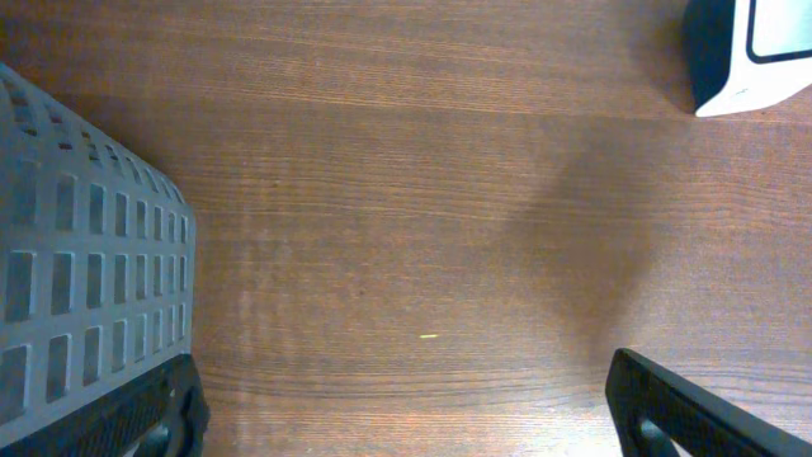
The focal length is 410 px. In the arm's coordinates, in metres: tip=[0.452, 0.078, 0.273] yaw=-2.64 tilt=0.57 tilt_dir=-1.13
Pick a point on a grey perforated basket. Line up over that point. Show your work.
Grey perforated basket: pixel (97, 220)
Where the gripper would land: (393, 301)
Offset right in the image ≈ -0.149 m
Offset up in the image ≈ 0.048 m
Image right, in the arm's axes = (cos(yaw), sin(yaw)) = (cos(-2.64), sin(-2.64)) = (-0.877, -0.481)
Image up, in the arm's axes = (-sin(yaw), cos(yaw)) = (0.481, -0.877)
Move = offset right × image right + offset up × image up = -0.149 × (-0.877, -0.481) + 0.048 × (0.481, -0.877) = (0.154, 0.030) m
Goal = tip + move = (0.452, 0.078) + (0.154, 0.030) = (0.606, 0.108) m
Distance to move = √(0.154² + 0.030²) = 0.157 m
Lined up to begin with (within 0.02 m)? 0.157 ≥ 0.02, so no
